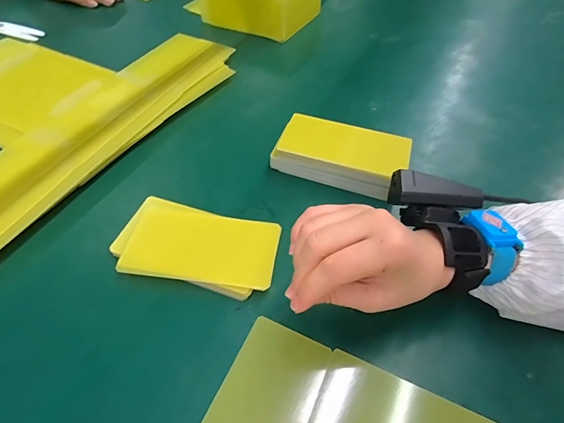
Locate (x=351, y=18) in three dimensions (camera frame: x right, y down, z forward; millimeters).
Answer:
(134, -367, 633)

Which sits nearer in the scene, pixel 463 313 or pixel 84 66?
pixel 463 313

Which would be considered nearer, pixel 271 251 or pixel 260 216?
pixel 271 251

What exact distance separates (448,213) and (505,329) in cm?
11.3

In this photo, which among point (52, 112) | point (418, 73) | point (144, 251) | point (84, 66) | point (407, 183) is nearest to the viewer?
point (407, 183)

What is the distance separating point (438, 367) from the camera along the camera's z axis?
0.893 ft

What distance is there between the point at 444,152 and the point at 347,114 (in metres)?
0.143

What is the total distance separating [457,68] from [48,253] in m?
0.609

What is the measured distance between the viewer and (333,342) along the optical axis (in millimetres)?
286

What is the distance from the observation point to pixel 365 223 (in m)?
0.209

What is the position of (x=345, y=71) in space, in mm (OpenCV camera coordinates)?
(104, -226, 541)

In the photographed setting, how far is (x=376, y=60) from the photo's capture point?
54.3 cm

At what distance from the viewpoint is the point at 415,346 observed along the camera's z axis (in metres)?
0.279

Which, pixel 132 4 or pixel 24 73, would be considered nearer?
pixel 24 73

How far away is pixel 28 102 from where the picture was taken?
42.7cm

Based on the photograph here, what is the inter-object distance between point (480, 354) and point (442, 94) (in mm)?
377

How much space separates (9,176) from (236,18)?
425mm

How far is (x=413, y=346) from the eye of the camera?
0.280 meters

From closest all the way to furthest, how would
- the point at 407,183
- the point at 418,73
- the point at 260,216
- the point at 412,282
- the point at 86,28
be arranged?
the point at 412,282, the point at 407,183, the point at 260,216, the point at 418,73, the point at 86,28

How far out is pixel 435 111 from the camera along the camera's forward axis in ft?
1.581

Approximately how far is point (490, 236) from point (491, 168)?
0.751 ft

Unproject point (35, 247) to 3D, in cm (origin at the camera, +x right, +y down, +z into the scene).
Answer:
(-23.6, 3.4, 34.7)

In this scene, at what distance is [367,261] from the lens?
0.648 ft
